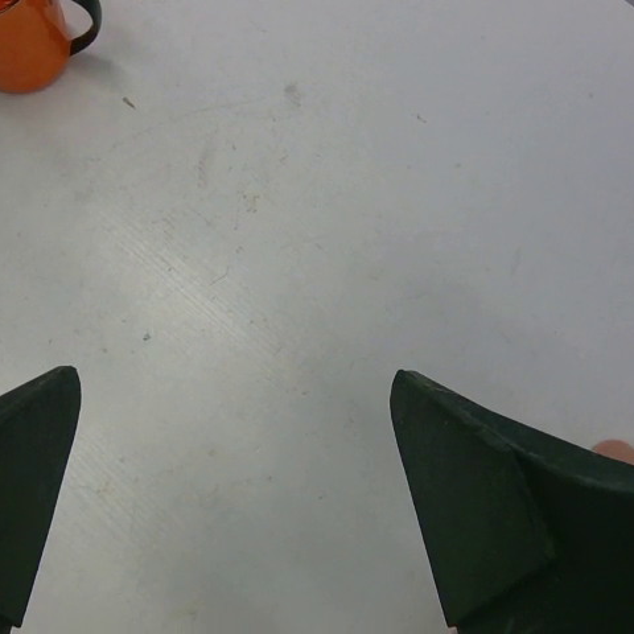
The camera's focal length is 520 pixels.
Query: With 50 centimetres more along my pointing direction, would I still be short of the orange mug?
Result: No
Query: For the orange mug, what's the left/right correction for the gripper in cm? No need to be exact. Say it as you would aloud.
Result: Fifteen centimetres left
